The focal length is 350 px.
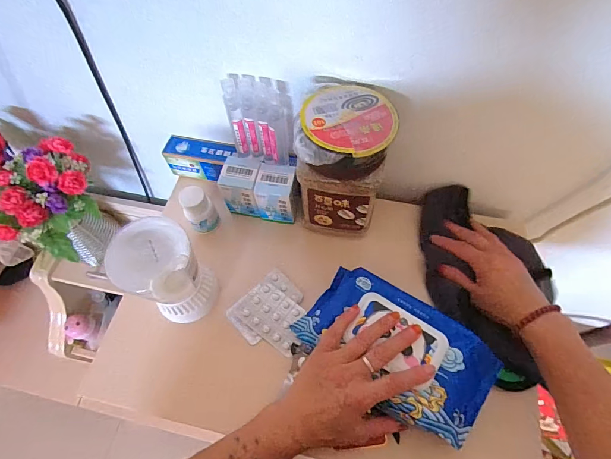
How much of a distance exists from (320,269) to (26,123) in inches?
19.60

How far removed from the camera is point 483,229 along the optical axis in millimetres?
439

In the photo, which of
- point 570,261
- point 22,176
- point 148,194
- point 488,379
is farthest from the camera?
point 570,261

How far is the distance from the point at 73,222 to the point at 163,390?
0.35 metres

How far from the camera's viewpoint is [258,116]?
0.40 metres

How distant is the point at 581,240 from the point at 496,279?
20.22 inches

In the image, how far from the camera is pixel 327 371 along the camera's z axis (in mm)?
344

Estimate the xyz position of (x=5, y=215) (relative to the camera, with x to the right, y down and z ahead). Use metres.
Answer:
(-0.384, -0.018, 0.451)

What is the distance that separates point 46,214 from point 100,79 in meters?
0.20

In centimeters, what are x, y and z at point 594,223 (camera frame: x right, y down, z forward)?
(58.4, -1.1, 71.2)

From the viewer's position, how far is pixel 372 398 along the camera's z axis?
1.076ft

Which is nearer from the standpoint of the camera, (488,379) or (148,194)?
(488,379)

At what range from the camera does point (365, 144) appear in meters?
0.32

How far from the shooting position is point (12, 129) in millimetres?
558

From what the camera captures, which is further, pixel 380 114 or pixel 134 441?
pixel 134 441

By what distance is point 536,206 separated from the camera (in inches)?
17.86

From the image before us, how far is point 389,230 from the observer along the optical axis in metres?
0.48

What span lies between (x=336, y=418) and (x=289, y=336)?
109 mm

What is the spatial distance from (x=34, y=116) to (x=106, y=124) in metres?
0.12

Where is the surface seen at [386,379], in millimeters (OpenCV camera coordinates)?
(76, 142, 332)

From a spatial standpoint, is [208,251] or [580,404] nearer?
[580,404]

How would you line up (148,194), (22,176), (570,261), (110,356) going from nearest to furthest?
(110,356) < (22,176) < (148,194) < (570,261)

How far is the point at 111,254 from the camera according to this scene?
336mm
